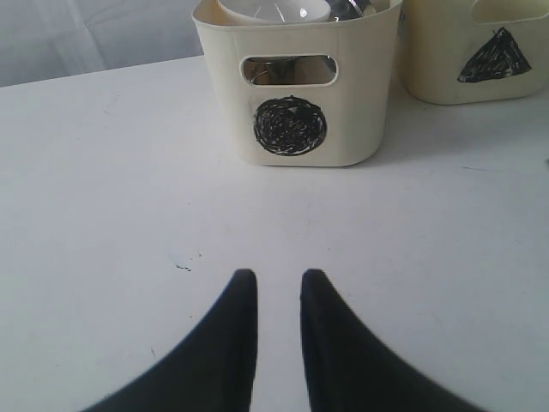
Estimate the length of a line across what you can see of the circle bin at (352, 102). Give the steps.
True span ≈ 15.9 cm
Edge pixels: (213, 83), (389, 83)
Apparent span = 389 − 213 = 176 px
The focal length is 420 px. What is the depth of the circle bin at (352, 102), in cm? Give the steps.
Distance = focal length × true span ÷ apparent span = 420 × 15.9 ÷ 176 = 37.9 cm
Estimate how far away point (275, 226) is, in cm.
38.1
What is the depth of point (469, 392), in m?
0.251
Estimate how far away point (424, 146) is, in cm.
45.5
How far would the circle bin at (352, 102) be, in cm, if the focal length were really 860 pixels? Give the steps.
Distance = focal length × true span ÷ apparent span = 860 × 15.9 ÷ 176 = 77.7 cm
